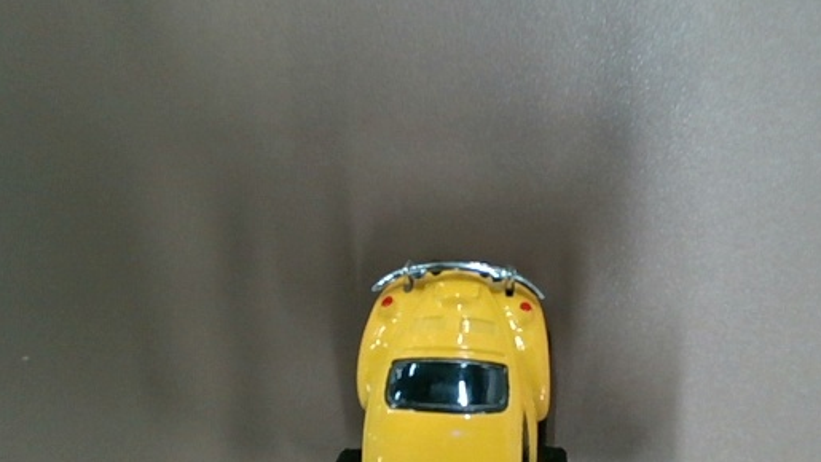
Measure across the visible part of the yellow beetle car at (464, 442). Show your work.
Real size: about 3.7 cm
Opposite edges: (364, 442), (538, 442)
Size in the image = 538 - 364 = 174 px
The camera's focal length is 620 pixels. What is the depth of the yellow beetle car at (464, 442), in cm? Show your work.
Depth = focal length * real size / size in the image = 620 * 3.7 / 174 = 13.2 cm
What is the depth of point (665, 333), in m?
0.149
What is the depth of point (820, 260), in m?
0.143
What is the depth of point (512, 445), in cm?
13.0
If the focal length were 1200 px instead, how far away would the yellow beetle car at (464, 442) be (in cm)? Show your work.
Depth = focal length * real size / size in the image = 1200 * 3.7 / 174 = 25.5 cm
